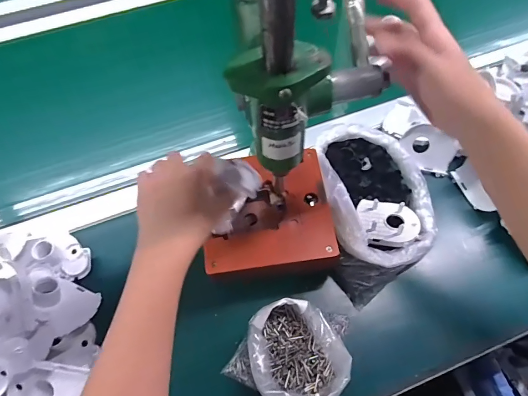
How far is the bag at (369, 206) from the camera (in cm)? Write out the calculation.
Endpoints: (340, 127), (362, 308)
Physical size ≈ 24.5 cm
Size in the image = √((362 − 340)² + (308 − 127)²) = 182 px
Focal length ≈ 350 px
Distance = focal length × physical size ÷ size in the image = 350 × 24.5 ÷ 182 = 47.1 cm
